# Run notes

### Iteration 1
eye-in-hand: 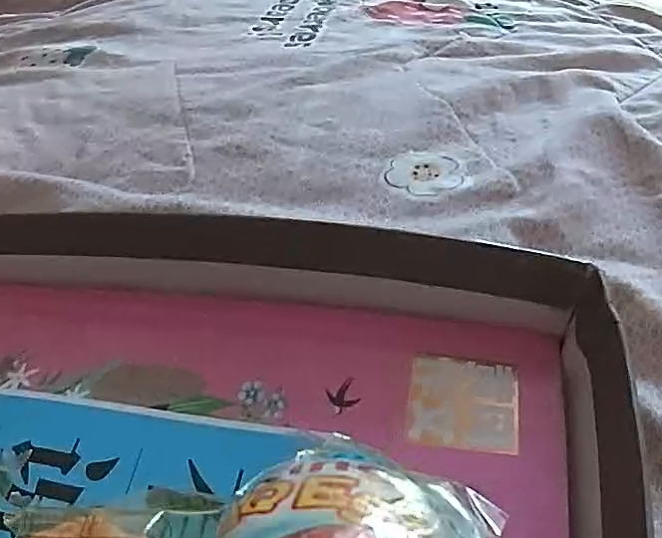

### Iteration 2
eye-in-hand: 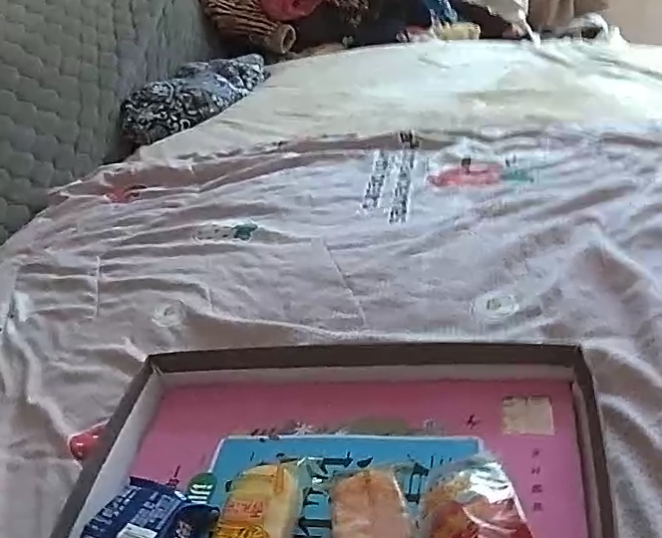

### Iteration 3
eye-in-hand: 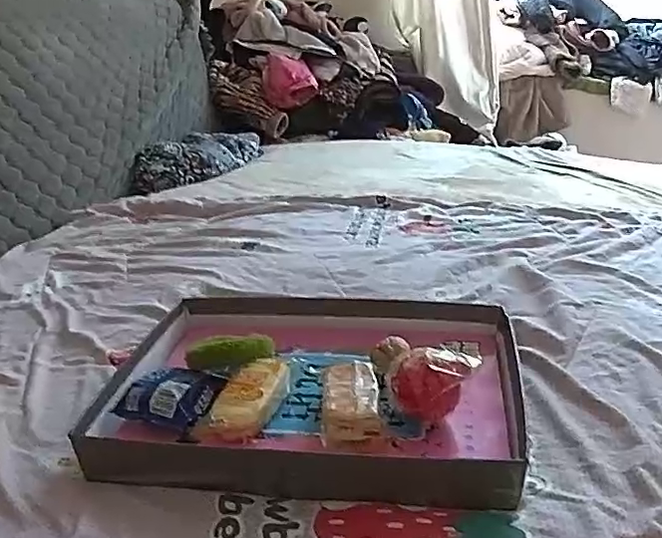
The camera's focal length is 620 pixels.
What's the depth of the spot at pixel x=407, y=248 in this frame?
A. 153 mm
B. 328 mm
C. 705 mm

C. 705 mm

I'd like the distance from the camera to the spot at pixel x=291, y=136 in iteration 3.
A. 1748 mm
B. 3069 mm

A. 1748 mm

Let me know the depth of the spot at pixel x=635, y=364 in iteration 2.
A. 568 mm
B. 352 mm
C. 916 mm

B. 352 mm

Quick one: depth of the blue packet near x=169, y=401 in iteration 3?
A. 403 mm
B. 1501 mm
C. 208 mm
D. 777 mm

A. 403 mm

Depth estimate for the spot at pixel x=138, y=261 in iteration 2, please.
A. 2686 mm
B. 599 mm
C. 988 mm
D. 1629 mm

B. 599 mm

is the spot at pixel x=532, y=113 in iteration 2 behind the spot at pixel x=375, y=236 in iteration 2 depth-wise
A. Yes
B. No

A. Yes

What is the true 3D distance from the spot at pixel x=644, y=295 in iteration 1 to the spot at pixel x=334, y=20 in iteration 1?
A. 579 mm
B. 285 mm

B. 285 mm

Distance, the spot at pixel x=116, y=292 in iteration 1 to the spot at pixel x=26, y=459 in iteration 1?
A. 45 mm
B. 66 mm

B. 66 mm

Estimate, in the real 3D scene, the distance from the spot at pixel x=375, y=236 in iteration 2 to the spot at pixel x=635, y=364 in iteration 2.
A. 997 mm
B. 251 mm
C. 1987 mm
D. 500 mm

B. 251 mm

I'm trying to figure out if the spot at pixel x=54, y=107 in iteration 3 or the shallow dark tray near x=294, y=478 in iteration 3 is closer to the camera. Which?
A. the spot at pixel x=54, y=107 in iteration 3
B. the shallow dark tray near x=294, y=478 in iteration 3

B. the shallow dark tray near x=294, y=478 in iteration 3

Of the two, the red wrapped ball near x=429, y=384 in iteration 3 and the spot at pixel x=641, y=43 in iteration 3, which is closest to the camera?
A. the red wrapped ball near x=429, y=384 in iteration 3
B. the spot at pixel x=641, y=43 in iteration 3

A. the red wrapped ball near x=429, y=384 in iteration 3

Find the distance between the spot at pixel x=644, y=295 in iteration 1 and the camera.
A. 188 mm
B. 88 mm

A. 188 mm

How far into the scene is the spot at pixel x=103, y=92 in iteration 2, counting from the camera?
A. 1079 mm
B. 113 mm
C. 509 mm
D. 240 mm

A. 1079 mm

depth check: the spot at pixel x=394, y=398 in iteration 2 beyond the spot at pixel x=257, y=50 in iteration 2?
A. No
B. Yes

A. No

